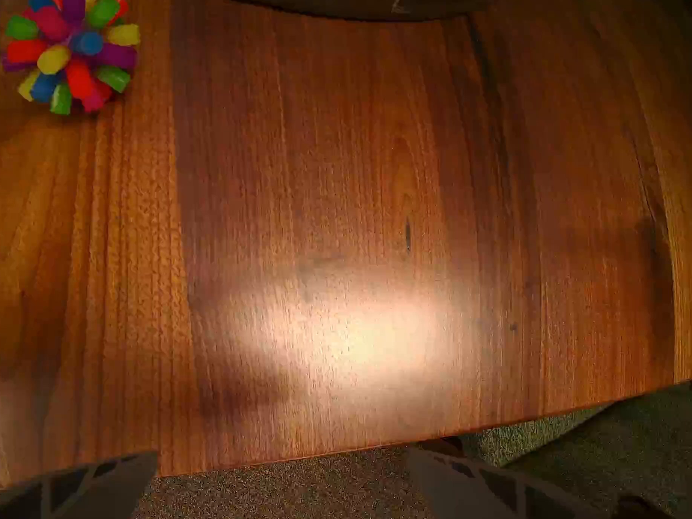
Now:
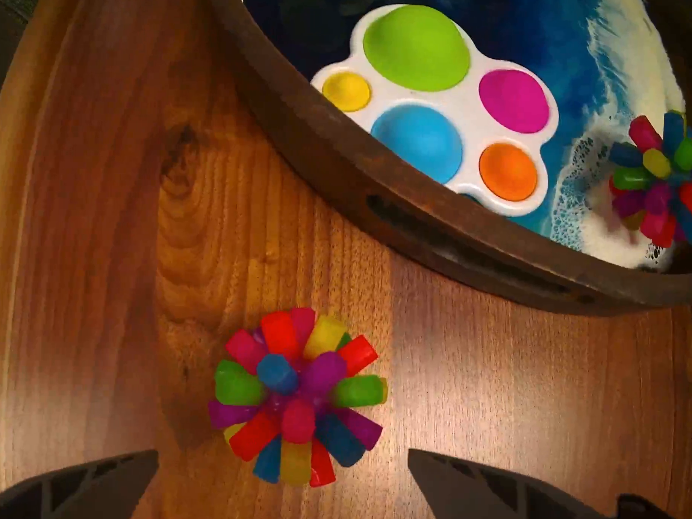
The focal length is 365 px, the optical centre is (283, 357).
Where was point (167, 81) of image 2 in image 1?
out of view
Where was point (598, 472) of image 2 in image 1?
[376, 140]
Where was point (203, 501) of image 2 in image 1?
[13, 182]
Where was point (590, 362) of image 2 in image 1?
[352, 52]
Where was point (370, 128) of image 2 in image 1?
out of view
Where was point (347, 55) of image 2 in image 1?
out of view
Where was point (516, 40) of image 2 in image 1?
out of view
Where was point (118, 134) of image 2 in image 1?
out of view
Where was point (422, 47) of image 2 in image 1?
out of view
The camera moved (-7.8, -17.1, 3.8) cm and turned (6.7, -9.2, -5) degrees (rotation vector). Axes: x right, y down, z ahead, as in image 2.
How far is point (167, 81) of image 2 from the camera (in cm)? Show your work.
Same point in image 1: out of view, so can't triangulate
Depth ≈ 20.0 cm
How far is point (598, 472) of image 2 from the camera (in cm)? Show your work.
Same point in image 1: (376, 140)
Lens distortion: too large to triangulate
Depth ≈ 18.3 cm
